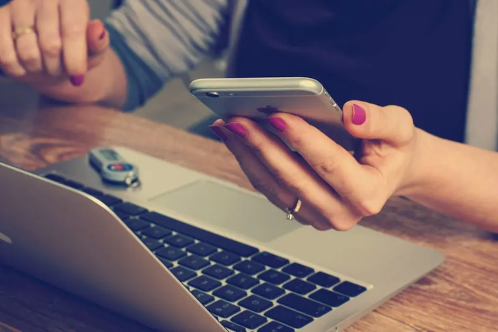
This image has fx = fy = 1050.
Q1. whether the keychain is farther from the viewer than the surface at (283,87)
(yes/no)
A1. yes

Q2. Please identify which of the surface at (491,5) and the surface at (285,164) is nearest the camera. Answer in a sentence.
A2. Between the surface at (491,5) and the surface at (285,164), the one that comes first in depth is the surface at (285,164).

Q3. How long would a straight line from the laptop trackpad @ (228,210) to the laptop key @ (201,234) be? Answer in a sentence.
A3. The direct distance between the laptop trackpad @ (228,210) and the laptop key @ (201,234) works out to 53 millimeters.

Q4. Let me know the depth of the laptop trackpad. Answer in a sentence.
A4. In camera coordinates, the laptop trackpad has a depth of 700 millimeters.

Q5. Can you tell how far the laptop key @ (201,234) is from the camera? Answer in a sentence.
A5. Seen from the camera, the laptop key @ (201,234) lies at a depth of 651 millimeters.

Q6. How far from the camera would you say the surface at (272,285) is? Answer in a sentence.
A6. Looking through the camera, the surface at (272,285) is about 597 millimeters away.

